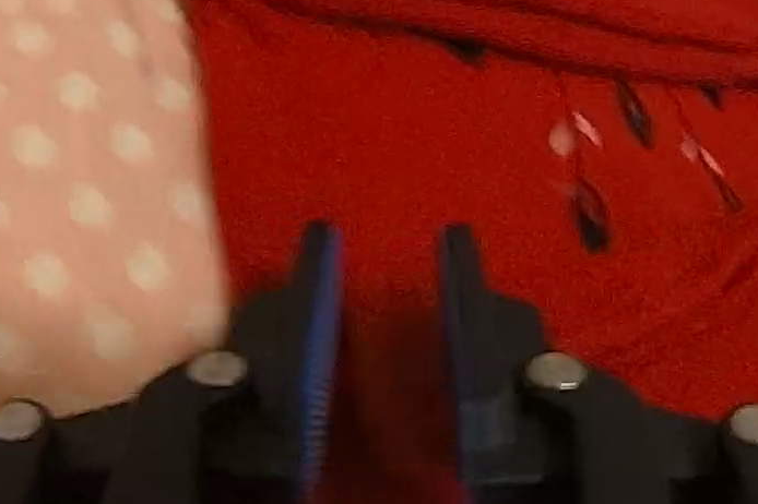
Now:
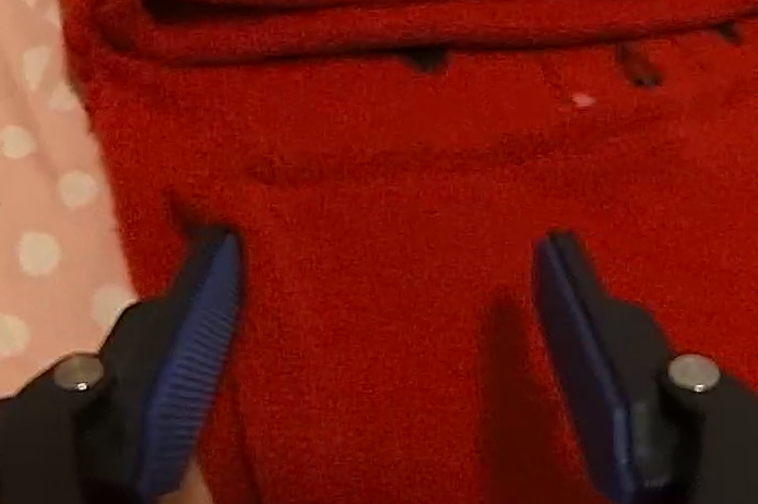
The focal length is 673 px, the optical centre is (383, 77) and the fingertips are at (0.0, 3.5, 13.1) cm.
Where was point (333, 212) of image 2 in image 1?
[379, 170]
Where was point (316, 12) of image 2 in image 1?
out of view
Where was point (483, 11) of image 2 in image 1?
[528, 24]
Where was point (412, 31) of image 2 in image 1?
[467, 26]
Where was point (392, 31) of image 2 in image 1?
[452, 22]
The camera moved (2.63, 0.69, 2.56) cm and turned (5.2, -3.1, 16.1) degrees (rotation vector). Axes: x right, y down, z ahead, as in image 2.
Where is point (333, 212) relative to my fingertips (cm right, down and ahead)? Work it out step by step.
Match in image 1: (379, 170)
Lens distortion: small
With the camera's turn undone = (379, 170) rotated by (-5.2, 3.1, -16.1) degrees = (450, 225)
Shift in x = 450 - 333 = 117 px
Pixels from centre = 450 - 383 = 67 px
Depth = (focal length * move right - pixels from centre * move ahead) / shift = (673 * 2.63 - 67 * 2.56) / 117 = (1769.99 - 171.52) / 117 = 1598.47 / 117 = 13.7 cm
Right of the camera = (x - centre x) * depth / focal length = (333 - 383) * 13.7 / 673 = -1.0 cm
Down from the camera = (y - centre y) * depth / focal length = (212 - 77) * 13.7 / 673 = 2.7 cm
Offset = (right, down, depth) - fingertips = (-1.0, 2.7, 13.7) - (0.0, 3.5, 13.1) = (-1.0, -0.8, 0.6) cm
Would the fingertips close on that exact spot? maybe
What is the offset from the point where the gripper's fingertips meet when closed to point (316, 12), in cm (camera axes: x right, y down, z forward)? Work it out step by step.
Match in image 1: out of view, so can't triangulate
Depth by eye ≈ 16.9 cm
Right of the camera = (x - centre x) * depth / focal length = (316 - 383) * 16.9 / 673 = -1.7 cm
Down from the camera = (y - centre y) * depth / focal length = (12 - 77) * 16.9 / 673 = -1.6 cm
Offset = (right, down, depth) - fingertips = (-1.7, -1.6, 16.9) - (0.0, 3.5, 13.1) = (-1.7, -5.1, 3.8) cm
Would the fingertips close on that exact spot? no
